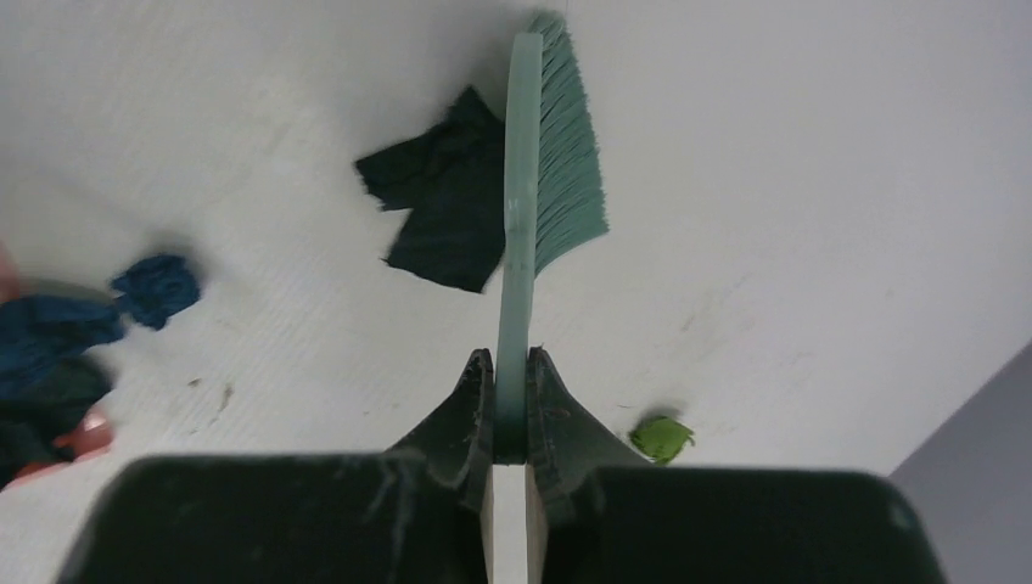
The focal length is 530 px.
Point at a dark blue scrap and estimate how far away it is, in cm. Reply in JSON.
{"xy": [160, 286], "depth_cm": 23.4}
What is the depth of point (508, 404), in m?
0.104
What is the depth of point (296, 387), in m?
0.276
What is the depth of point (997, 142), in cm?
33.9
